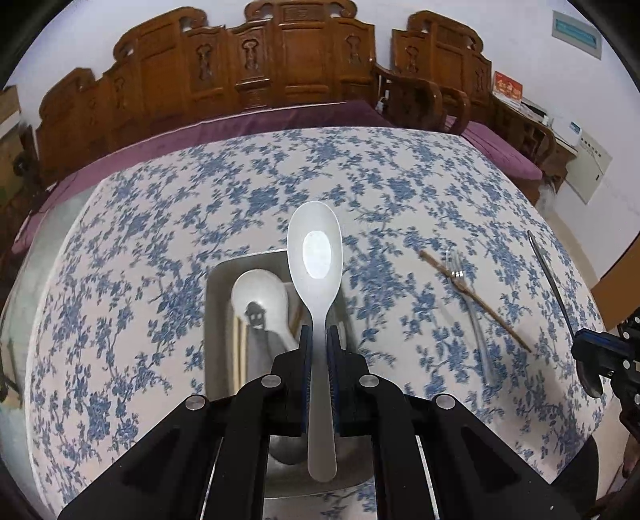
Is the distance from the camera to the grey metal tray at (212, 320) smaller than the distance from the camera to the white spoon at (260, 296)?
yes
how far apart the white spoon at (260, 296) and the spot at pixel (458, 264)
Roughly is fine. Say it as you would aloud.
two hundred fifty-six millimetres
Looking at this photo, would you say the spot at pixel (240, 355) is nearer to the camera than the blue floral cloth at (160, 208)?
yes
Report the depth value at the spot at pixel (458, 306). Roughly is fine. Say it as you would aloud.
two hundred sixty millimetres
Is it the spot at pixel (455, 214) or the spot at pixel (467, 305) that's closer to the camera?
the spot at pixel (467, 305)
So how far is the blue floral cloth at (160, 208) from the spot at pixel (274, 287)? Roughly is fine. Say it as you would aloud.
two hundred ninety-two millimetres
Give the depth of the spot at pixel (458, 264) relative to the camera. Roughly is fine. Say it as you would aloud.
two hundred ninety-seven millimetres
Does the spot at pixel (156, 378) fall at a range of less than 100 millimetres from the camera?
no
